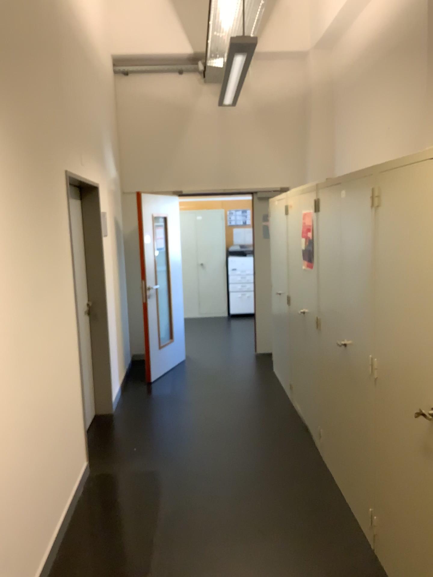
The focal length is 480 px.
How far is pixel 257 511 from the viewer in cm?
277

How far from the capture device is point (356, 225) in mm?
2424

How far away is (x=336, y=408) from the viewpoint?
296 centimetres

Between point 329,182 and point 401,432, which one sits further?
point 329,182

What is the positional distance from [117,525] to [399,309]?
1.95 metres

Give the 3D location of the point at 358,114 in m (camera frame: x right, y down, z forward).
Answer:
(1.37, -1.60, 4.61)

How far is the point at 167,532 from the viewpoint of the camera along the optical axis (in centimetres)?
263

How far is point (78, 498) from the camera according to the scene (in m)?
2.97

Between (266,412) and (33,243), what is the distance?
267 centimetres

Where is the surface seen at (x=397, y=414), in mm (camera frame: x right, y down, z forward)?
(763, 558, 2033)

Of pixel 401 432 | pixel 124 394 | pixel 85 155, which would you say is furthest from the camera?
pixel 124 394

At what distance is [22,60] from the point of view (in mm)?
2285

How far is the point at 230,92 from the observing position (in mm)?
3924

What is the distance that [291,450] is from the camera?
348 cm

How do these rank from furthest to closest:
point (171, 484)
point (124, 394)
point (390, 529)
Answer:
1. point (124, 394)
2. point (171, 484)
3. point (390, 529)

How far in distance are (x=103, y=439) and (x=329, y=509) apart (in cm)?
183

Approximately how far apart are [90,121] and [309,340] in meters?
2.45

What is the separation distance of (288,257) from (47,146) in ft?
7.43

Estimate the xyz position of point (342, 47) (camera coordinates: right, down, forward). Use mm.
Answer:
(1303, -2407, 4949)

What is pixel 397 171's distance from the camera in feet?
6.34

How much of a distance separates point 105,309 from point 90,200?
104 cm

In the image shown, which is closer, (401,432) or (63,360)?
(401,432)

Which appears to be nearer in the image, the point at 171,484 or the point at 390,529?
the point at 390,529
